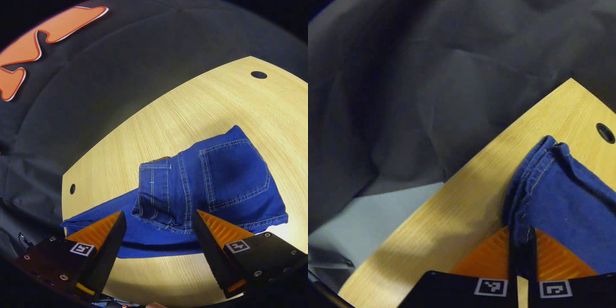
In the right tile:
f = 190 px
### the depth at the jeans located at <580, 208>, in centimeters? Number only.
16.9

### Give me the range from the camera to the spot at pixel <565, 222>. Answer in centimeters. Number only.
15.8

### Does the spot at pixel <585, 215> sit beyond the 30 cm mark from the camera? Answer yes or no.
no

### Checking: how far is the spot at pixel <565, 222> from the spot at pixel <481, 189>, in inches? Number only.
3.9

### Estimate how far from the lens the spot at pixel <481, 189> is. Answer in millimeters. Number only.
179

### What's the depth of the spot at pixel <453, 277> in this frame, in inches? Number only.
2.7

